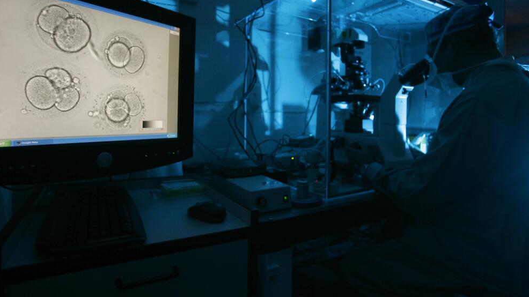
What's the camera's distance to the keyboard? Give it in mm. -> Approximately 755 mm.
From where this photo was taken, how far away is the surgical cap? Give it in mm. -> Approximately 1254 mm.
